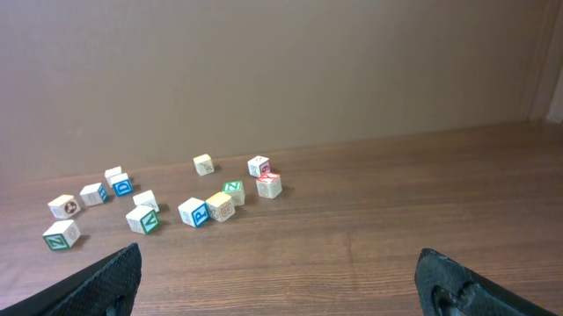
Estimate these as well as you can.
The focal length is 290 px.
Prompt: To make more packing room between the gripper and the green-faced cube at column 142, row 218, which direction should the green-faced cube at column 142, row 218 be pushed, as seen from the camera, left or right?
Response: left

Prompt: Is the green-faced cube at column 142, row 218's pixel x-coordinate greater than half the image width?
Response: no

